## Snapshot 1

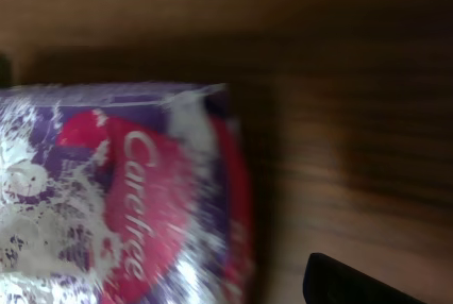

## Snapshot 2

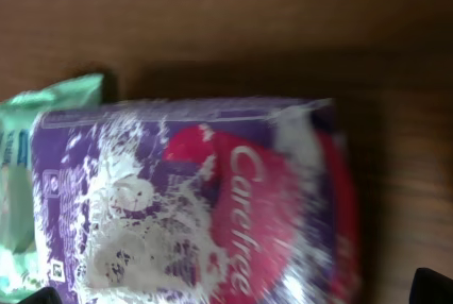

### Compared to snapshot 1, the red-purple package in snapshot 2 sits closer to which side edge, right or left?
right

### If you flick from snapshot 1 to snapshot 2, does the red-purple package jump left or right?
right

